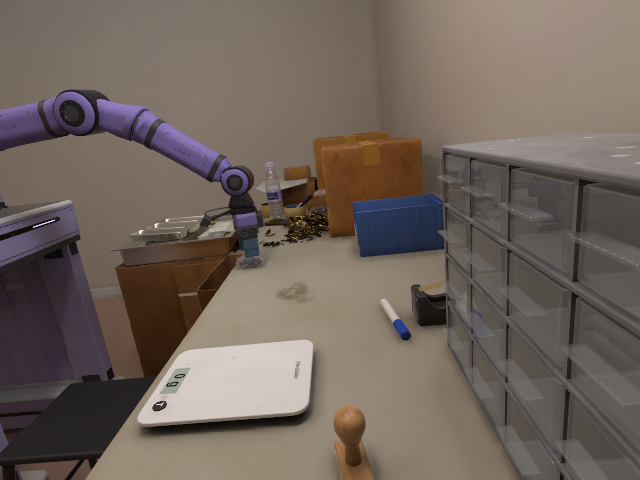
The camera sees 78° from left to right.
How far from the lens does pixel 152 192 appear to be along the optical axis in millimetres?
2867

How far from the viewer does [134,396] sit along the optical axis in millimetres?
1071

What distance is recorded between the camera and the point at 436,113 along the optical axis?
128.2 centimetres

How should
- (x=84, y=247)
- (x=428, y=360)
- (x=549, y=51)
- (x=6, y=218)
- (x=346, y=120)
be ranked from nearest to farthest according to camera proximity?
(x=428, y=360) → (x=549, y=51) → (x=6, y=218) → (x=346, y=120) → (x=84, y=247)

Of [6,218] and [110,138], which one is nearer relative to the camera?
[6,218]

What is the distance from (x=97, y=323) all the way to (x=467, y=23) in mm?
1626

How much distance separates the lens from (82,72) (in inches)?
104.56

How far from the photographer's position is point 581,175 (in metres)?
0.231

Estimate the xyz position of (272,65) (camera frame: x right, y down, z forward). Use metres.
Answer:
(-0.316, -1.163, 2.613)

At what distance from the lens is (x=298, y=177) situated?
6.588ft

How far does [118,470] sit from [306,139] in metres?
2.494

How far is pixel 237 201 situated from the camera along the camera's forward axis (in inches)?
40.14

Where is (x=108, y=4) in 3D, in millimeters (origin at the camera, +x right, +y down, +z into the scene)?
(-1370, -1525, 2539)

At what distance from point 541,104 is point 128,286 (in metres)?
1.707

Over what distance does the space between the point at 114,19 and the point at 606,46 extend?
2.939 m

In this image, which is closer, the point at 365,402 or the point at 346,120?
the point at 365,402

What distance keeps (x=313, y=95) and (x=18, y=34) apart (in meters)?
1.995

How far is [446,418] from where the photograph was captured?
457mm

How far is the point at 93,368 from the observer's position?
1568 mm

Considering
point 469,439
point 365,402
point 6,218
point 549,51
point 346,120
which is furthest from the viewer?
point 346,120

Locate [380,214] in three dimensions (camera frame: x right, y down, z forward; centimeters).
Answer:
(15.6, -6.6, 101.3)

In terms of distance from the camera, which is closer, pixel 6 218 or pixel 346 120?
pixel 6 218

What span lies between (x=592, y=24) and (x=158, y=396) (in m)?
0.752
